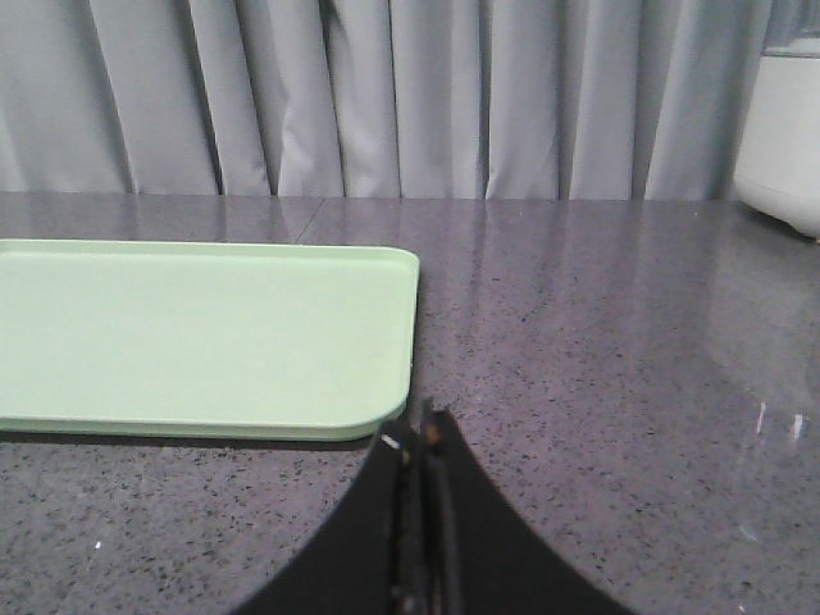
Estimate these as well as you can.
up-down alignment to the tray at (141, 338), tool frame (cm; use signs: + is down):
9
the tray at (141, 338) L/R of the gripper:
left
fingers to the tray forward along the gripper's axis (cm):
25
